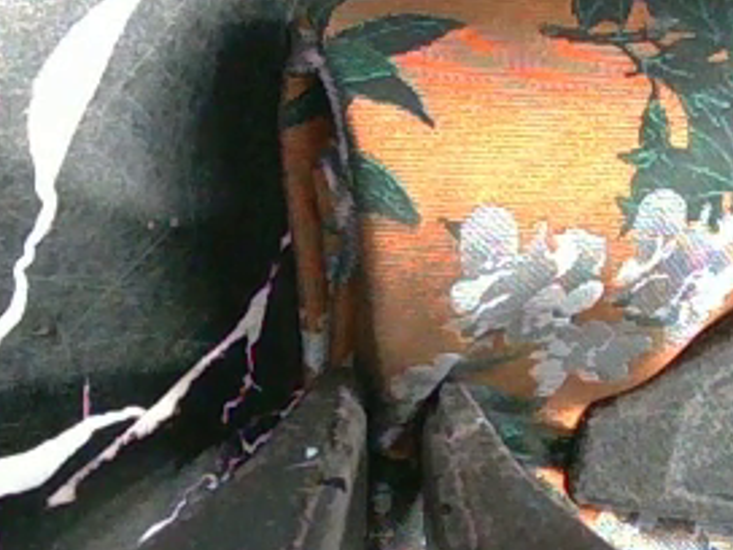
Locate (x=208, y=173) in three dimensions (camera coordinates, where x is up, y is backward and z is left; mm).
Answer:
(12, -137, 18)

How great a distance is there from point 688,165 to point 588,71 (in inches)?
0.59

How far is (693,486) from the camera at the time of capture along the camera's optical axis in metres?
0.143

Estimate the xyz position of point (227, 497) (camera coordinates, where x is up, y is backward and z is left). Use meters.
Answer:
(-0.019, -0.102, 0.012)

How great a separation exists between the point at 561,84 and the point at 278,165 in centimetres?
3.8

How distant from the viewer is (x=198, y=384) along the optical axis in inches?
5.71

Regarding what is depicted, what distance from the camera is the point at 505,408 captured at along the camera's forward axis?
0.446 ft

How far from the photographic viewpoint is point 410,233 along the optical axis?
12.1 centimetres

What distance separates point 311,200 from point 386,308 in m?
0.019

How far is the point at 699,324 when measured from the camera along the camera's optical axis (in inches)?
5.35

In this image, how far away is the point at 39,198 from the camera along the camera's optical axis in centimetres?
12.3

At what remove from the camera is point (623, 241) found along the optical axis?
0.126 metres

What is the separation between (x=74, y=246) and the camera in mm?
128

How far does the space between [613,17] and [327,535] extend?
67mm

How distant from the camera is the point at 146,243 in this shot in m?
0.134

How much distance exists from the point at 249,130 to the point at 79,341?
3.2cm

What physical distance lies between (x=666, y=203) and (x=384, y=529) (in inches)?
2.01

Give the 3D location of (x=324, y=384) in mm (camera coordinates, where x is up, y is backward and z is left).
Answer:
(-13, -138, 5)
